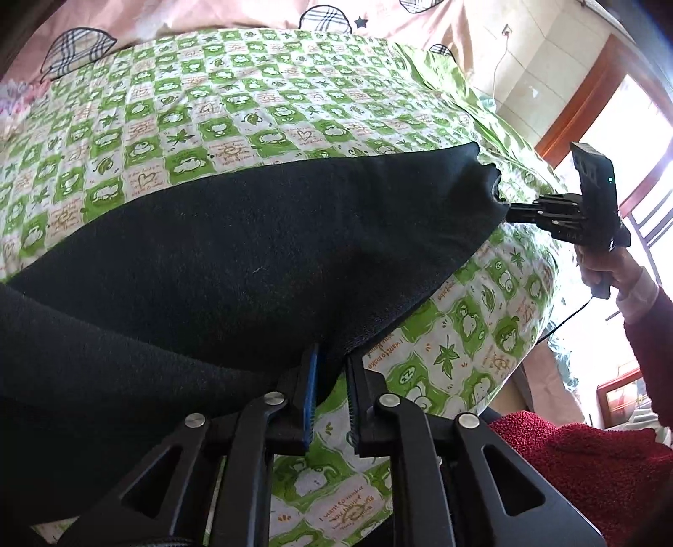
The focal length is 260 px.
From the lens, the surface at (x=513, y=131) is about 21 in away.
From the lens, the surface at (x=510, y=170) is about 13 in away.
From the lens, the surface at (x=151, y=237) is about 5 in away.
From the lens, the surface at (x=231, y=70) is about 11 in away.
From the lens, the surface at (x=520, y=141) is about 20 in away.
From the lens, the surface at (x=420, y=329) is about 7 in away.
